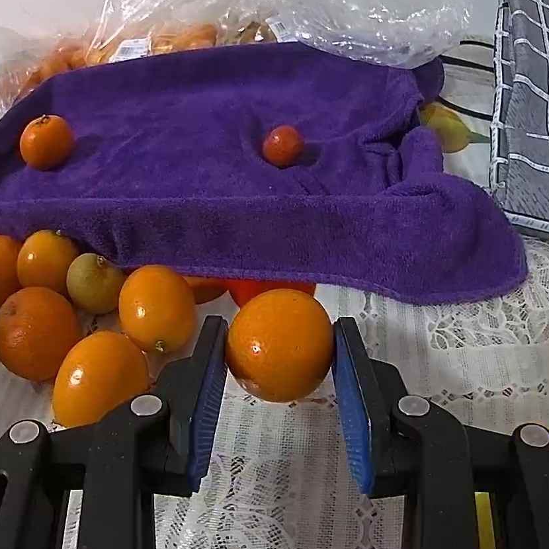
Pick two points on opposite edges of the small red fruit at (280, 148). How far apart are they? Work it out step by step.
Actual span ~ 2.4 cm
Edge pixels: (270, 162), (296, 129)
Span in the image = sqrt((296 - 270)**2 + (162 - 129)**2) = 42 px
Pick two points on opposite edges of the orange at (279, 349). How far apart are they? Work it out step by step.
Actual span ~ 3.2 cm
Edge pixels: (274, 288), (285, 402)
Span in the image = sqrt((285 - 274)**2 + (402 - 288)**2) = 115 px
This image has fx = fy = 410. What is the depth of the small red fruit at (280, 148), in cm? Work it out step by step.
Depth = focal length * actual span / span in the image = 410 * 2.4 / 42 = 23.4 cm
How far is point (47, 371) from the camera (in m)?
0.138
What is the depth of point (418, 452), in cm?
6.3
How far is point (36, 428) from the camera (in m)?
0.062
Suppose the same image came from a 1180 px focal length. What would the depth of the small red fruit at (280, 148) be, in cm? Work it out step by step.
Depth = focal length * actual span / span in the image = 1180 * 2.4 / 42 = 67.4 cm
